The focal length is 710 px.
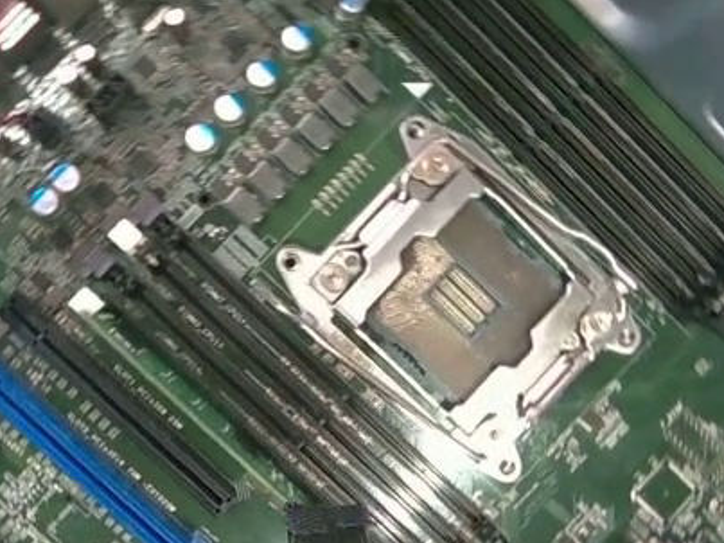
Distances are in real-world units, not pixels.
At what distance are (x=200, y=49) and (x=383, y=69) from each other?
0.188ft

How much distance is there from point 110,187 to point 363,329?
0.089 meters

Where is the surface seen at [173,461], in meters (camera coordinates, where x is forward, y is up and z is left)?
(0.205, -0.057, 0.057)

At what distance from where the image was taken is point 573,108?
0.229 m

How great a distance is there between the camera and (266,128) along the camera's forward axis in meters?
0.220

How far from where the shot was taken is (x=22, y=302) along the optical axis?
0.201 m

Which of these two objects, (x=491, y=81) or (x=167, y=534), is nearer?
(x=167, y=534)

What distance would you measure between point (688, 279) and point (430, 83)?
0.103 metres

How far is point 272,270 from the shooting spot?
0.220 meters

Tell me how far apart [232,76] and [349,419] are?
0.370 feet

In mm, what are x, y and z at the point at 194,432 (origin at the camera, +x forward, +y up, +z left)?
(216, -50, 52)

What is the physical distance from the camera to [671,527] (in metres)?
0.237

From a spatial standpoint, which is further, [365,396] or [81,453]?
[365,396]

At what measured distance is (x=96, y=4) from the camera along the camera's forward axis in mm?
213

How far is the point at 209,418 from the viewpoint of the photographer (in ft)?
0.696

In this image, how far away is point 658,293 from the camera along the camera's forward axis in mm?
233

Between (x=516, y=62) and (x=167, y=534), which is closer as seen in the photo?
(x=167, y=534)

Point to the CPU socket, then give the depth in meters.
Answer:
(451,302), 0.226 meters
